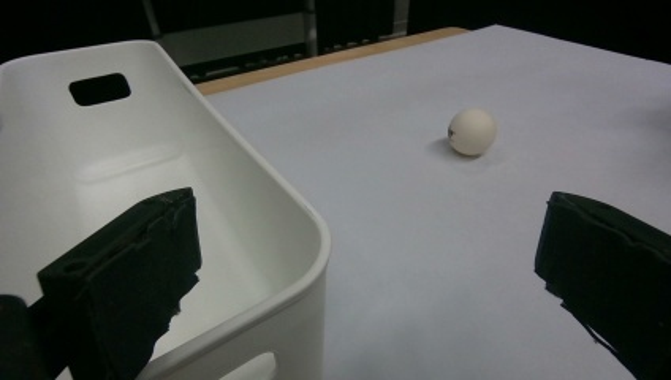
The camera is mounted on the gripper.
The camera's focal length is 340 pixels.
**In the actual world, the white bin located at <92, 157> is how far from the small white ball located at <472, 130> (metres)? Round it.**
It's about 0.32 metres.

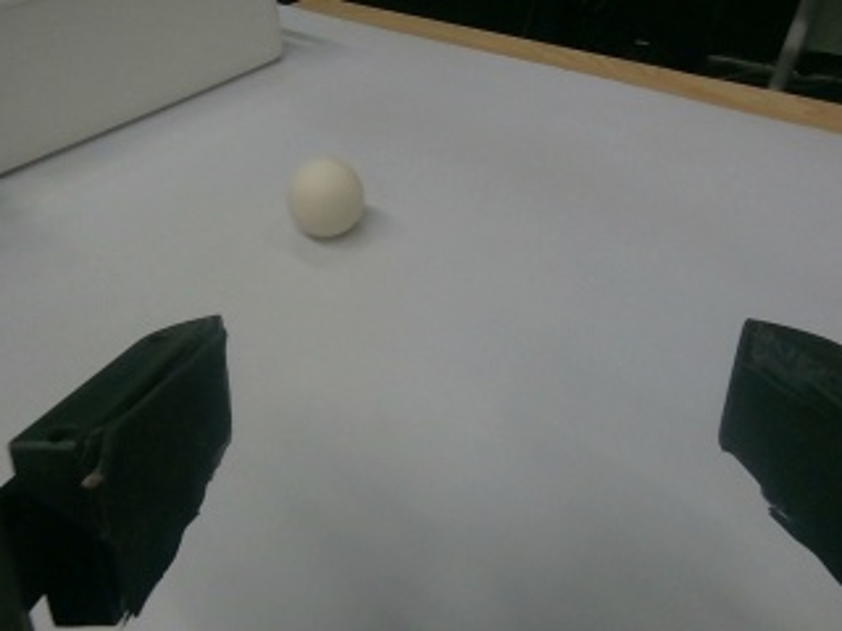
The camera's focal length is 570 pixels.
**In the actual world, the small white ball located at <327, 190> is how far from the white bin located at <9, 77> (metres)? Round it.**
It's about 0.23 metres.

